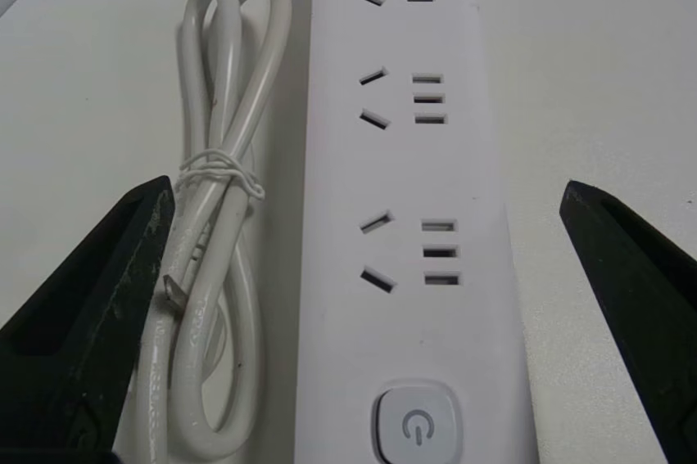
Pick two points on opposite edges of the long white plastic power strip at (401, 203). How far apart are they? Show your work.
Real span: about 4.7 cm
Endpoints: (303, 203), (503, 203)
Span in the image = 503 - 303 = 200 px
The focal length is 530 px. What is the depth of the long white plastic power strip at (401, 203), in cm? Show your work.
Depth = focal length * real span / span in the image = 530 * 4.7 / 200 = 12.5 cm
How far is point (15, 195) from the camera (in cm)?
16.6
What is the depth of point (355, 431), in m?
0.103
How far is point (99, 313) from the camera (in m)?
0.081
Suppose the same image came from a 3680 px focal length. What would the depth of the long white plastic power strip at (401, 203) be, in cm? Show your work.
Depth = focal length * real span / span in the image = 3680 * 4.7 / 200 = 86.5 cm
